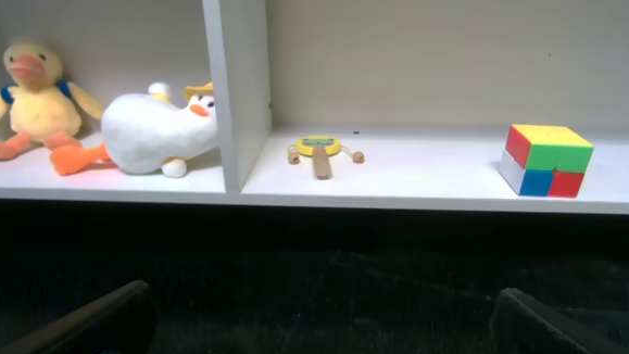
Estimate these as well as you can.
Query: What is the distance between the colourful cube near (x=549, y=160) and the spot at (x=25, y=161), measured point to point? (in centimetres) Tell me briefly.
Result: Around 50.4 cm, point to point.
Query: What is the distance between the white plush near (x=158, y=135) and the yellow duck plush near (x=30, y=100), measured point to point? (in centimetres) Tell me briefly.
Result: Around 18.3 cm, point to point.
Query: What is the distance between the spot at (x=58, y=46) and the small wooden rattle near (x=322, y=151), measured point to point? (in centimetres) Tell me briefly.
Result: Around 33.2 cm, point to point.
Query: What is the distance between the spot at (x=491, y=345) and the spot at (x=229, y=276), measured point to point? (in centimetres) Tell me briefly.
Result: Around 24.2 cm, point to point.
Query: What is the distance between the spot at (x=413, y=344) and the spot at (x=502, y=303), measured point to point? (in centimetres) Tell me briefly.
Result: Around 21.8 cm, point to point.
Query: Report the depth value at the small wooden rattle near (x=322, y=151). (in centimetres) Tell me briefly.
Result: I'd estimate 38.2 cm.
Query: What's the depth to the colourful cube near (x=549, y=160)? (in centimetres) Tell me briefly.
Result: Somewhere near 29.2 cm.
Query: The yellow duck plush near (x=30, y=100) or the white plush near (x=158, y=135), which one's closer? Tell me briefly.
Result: It's the white plush.
